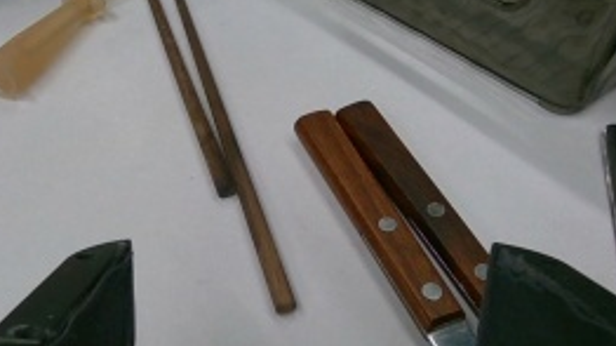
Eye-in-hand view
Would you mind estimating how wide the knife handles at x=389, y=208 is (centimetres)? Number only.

1.5

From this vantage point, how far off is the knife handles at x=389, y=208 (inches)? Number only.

6.7

